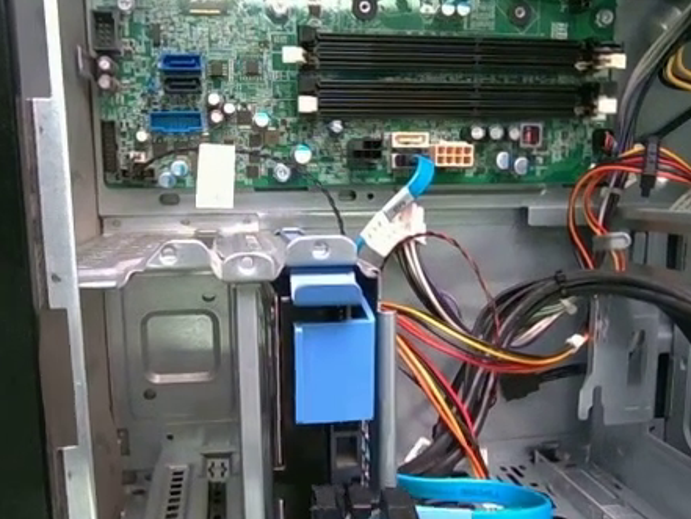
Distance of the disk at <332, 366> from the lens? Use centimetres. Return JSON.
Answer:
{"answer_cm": 16}
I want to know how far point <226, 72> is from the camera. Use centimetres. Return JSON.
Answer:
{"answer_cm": 28}
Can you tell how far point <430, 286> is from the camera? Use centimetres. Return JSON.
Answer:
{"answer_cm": 29}
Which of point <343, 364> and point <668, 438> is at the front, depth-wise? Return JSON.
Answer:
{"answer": "point <343, 364>"}
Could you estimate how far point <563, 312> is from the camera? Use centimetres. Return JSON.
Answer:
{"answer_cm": 34}
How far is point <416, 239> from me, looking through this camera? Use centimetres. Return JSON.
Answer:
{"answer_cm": 30}
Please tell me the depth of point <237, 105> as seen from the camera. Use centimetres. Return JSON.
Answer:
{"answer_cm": 28}
